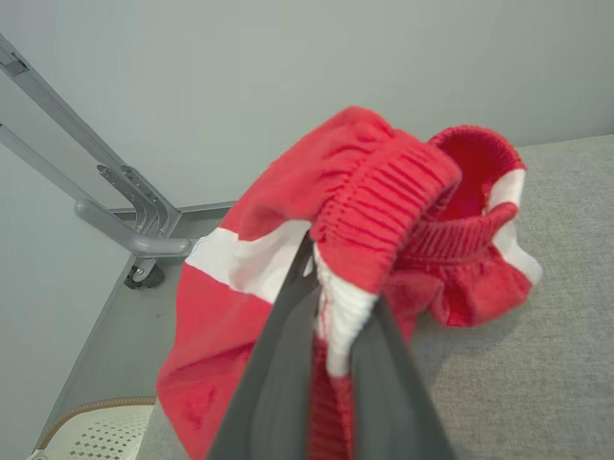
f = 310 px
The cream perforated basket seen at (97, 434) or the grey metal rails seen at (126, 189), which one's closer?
cream perforated basket

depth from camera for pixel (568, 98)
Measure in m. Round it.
0.43

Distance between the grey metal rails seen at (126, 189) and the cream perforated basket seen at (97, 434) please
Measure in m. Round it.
0.50

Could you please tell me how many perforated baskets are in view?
There is one perforated basket in view.

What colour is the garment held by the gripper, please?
The garment is red with white bands.

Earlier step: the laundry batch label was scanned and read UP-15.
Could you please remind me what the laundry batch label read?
The laundry batch label read UP-15.

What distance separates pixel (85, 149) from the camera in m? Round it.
0.66

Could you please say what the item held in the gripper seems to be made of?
Soft fabric with ribbed knit

